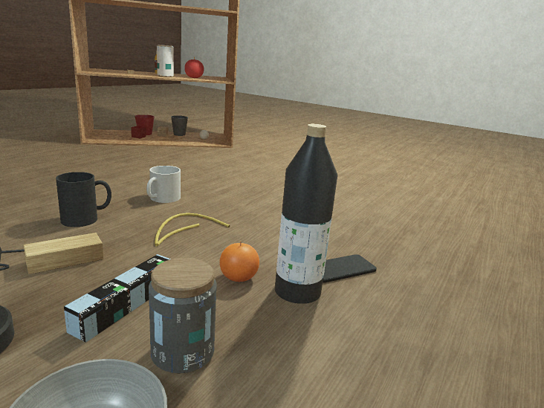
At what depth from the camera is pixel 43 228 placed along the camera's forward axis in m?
0.930

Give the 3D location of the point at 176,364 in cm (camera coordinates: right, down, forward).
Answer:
(-12.7, 21.3, 54.7)

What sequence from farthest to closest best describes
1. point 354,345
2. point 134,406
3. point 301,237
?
1. point 301,237
2. point 354,345
3. point 134,406

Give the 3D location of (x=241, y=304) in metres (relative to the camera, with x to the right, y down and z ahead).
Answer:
(-0.052, 0.175, 0.720)

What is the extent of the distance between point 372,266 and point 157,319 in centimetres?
49.4

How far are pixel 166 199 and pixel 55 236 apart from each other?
30.6 centimetres

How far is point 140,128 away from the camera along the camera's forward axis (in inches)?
70.15

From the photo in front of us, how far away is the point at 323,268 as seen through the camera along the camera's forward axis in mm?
737

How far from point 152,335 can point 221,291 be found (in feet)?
0.696

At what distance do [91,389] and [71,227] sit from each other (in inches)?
21.25

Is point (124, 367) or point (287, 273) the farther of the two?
point (287, 273)

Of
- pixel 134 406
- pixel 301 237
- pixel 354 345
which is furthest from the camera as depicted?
pixel 301 237

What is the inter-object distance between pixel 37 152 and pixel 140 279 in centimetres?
107.2

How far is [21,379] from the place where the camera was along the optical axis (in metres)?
0.530

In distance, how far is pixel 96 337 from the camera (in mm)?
612

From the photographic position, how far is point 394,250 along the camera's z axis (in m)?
0.966

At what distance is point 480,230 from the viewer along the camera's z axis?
1.130m

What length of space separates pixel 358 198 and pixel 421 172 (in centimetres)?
51.2

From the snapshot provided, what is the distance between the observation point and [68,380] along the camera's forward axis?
0.490m

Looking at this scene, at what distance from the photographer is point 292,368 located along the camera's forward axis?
0.584m

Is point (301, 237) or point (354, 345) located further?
point (301, 237)

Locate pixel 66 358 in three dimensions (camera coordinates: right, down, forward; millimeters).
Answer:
(-283, 213, 569)
